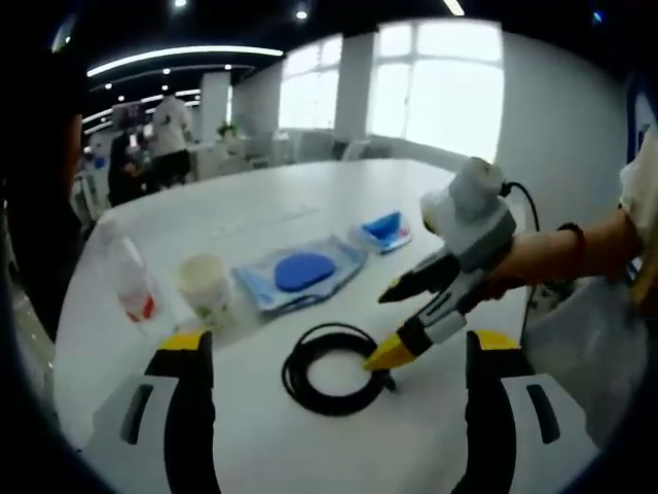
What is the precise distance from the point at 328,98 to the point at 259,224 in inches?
134.67

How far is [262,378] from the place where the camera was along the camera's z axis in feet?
0.631

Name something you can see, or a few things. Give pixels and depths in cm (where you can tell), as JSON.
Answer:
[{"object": "water bottle", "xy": [129, 283]}, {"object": "white table", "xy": [431, 454]}, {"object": "paper cup", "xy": [207, 289], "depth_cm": 20.1}, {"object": "small blue packet", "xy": [386, 230], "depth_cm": 47.0}, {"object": "black coiled cable", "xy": [291, 369]}, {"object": "clear bag", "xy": [303, 273]}]

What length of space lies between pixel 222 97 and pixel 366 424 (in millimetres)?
6321

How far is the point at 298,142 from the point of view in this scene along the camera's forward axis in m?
2.369

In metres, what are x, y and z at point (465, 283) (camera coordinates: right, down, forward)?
(0.100, 0.032, 0.149)

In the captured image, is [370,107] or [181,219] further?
[370,107]

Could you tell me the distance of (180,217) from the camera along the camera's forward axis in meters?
0.505

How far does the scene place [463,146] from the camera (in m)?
1.909

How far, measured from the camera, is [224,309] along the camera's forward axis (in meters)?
0.233

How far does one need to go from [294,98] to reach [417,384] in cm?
462.5

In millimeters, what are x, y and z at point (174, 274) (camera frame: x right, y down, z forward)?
(-296, 58, 311)

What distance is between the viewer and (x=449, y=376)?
0.201 m

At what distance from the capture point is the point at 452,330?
14.2 cm

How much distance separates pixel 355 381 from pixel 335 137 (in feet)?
9.096

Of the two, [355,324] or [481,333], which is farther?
[355,324]

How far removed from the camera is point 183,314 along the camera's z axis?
9.60 inches

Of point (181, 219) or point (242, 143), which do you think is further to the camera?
point (242, 143)
